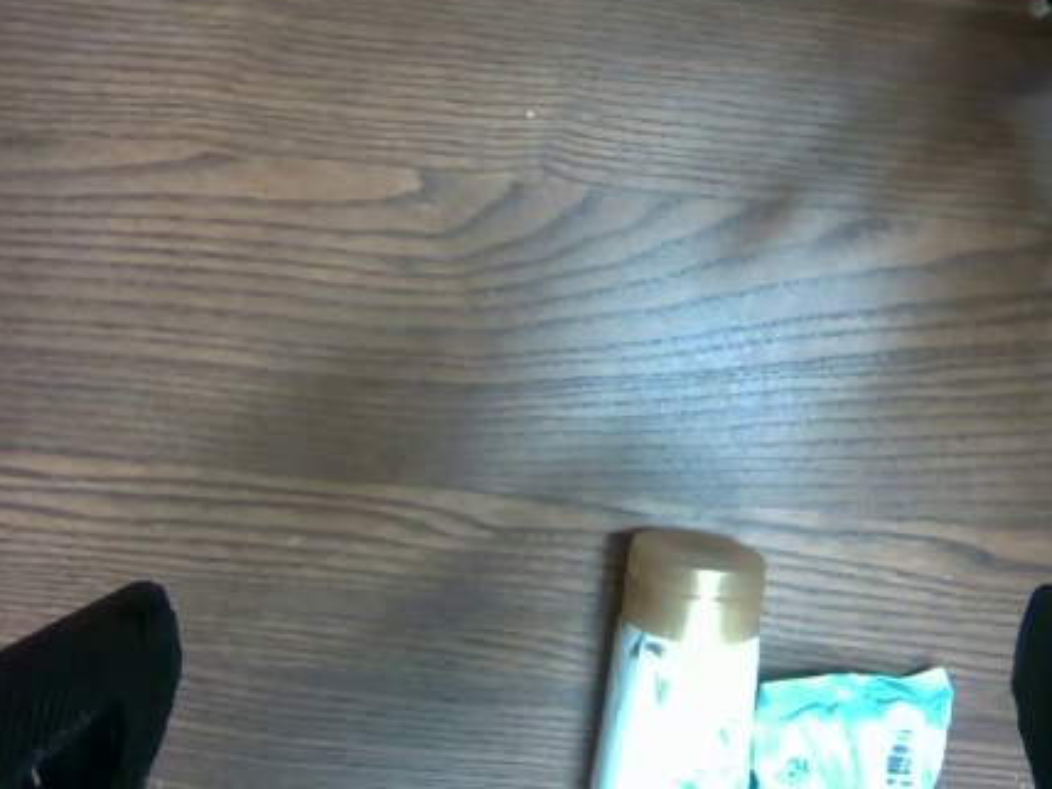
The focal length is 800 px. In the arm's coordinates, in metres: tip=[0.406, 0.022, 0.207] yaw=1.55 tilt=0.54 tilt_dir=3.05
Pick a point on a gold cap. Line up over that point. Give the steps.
Gold cap: at (694, 576)
Where the gripper would land: (558, 483)
Error right in the image ≈ 0.045 m
Error up in the image ≈ -0.026 m
Image right, in the arm's axes = (cos(yaw), sin(yaw)) = (cos(1.55), sin(1.55)) = (0.021, 1.000)
Image up, in the arm's axes = (-sin(yaw), cos(yaw)) = (-1.000, 0.021)
Move = error right · image right + error up · image up = 0.045 · (0.021, 1.000) + (-0.026) · (-1.000, 0.021) = (0.027, 0.044) m
New position = tip + move = (0.406, 0.022) + (0.027, 0.044) = (0.433, 0.066) m
Distance to move = √(0.027² + 0.044²) = 0.052 m
Lined up already (within 0.02 m)? 0.052 ≥ 0.02, so no
